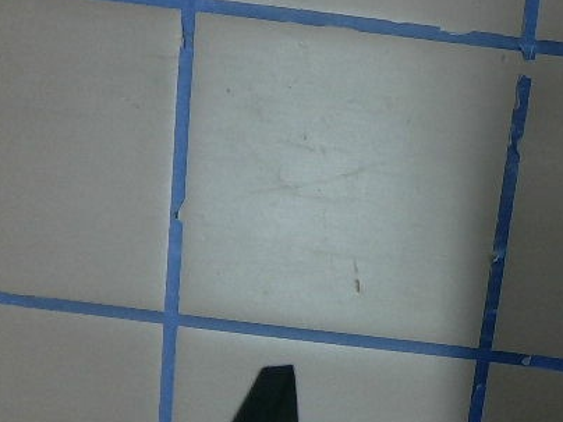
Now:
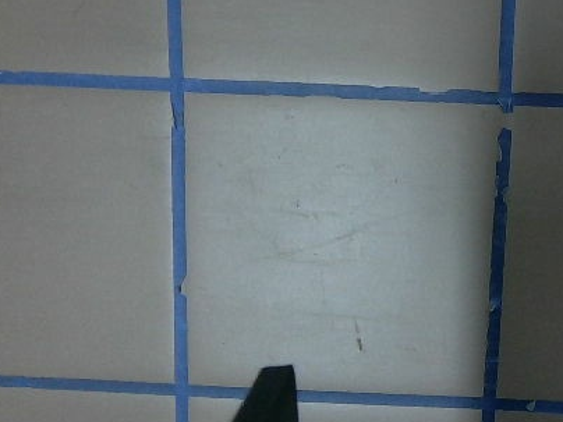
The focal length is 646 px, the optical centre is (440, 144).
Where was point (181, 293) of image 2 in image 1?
[178, 219]
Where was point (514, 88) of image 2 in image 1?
[538, 35]
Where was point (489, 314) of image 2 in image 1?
[492, 264]
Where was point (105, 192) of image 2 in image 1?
[106, 110]
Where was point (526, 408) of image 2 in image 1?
[521, 362]
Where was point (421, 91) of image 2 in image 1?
[442, 30]
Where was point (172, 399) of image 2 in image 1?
[160, 327]
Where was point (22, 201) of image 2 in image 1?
[19, 112]
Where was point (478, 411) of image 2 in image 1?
[472, 362]
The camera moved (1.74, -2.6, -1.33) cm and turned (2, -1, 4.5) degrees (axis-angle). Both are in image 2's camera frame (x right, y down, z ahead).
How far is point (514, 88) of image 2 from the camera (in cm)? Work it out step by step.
Match in image 1: (538, 35)
Lens distortion: small
With the camera's turn undone = (538, 35) rotated by (-2, 1, -4.5) degrees = (541, 50)
Parallax in y = 50 - 88 = -38 px
Pixels from centre = 50 - 144 = -94 px
Depth = (focal length * move down - pixels from centre * move ahead) / parallax = (646 * (-2.6) - (-94) * (-1.33)) / (-38) = (-1679.6 - 125.02) / (-38) = -1804.62 / (-38) = 47.5 cm
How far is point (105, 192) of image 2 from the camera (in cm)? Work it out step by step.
Match in image 1: (106, 110)
Lens distortion: small
With the camera's turn undone = (106, 110) rotated by (-2, 1, -4.5) degrees = (120, 158)
Parallax in y = 158 - 192 = -34 px
Pixels from centre = 158 - 144 = 14 px
Depth = (focal length * move down - pixels from centre * move ahead) / parallax = (646 * (-2.6) - 14 * (-1.33)) / (-34) = (-1679.6 - (-18.62)) / (-34) = -1660.98 / (-34) = 48.9 cm
